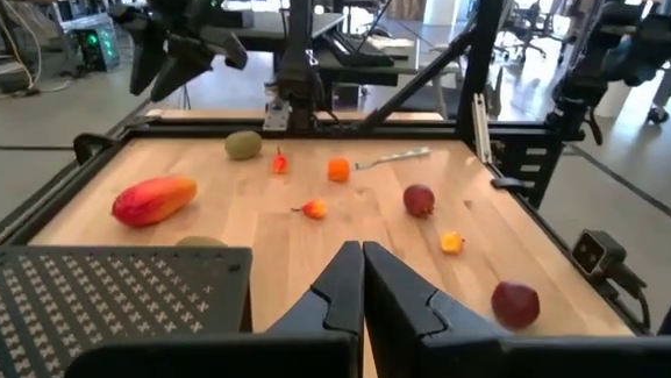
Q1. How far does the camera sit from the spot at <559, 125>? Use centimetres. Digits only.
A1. 85.1

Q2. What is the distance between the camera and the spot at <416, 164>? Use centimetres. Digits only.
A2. 73.4

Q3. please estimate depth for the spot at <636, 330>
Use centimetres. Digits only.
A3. 41.4

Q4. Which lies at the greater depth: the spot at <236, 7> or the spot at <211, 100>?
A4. spot at <211, 100>

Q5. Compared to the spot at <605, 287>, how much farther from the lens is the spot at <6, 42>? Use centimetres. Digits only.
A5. 336.7

